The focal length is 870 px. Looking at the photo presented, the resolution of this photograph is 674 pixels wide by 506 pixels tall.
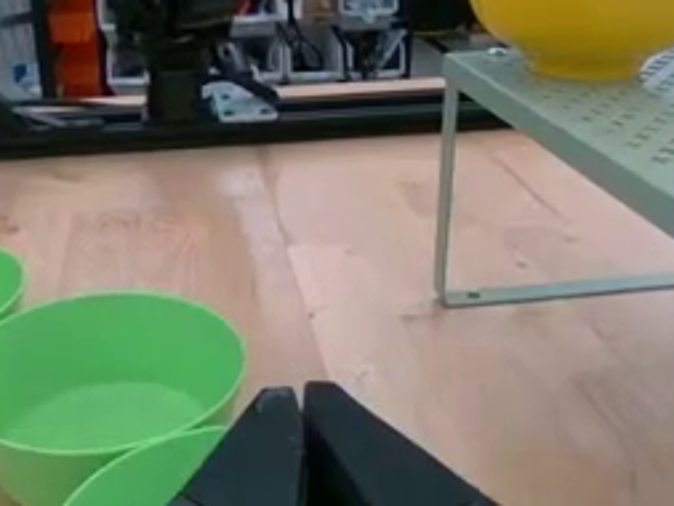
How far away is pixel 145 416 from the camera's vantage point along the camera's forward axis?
37.2 centimetres

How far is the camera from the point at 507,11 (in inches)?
14.39

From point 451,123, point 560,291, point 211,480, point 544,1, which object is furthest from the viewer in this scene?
point 560,291

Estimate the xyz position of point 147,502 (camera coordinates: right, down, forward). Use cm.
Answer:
(-6.5, 8.6, 28.8)

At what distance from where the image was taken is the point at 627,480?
1.177 ft

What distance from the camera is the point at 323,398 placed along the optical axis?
101 millimetres

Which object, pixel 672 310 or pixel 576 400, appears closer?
pixel 576 400

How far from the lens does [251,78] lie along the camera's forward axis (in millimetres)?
759

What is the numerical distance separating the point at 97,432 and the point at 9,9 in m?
2.758

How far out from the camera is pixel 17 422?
0.359 metres

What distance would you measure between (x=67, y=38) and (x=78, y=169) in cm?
226.8

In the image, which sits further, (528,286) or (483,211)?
(483,211)

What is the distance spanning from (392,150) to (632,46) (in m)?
0.376

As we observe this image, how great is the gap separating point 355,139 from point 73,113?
0.826ft

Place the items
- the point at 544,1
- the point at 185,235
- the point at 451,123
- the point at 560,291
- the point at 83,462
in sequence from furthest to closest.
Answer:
the point at 185,235 → the point at 560,291 → the point at 451,123 → the point at 544,1 → the point at 83,462

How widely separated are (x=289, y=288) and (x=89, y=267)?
127mm

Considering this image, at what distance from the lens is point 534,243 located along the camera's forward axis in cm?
56.4

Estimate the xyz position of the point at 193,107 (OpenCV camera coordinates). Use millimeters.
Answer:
(-125, -124, 730)

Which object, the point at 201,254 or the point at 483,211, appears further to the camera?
the point at 483,211

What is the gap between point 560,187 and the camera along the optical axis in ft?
2.139

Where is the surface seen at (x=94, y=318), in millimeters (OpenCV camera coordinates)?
(-112, 30, 385)

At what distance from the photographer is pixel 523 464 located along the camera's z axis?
36.4cm

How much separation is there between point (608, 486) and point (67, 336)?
0.235 meters
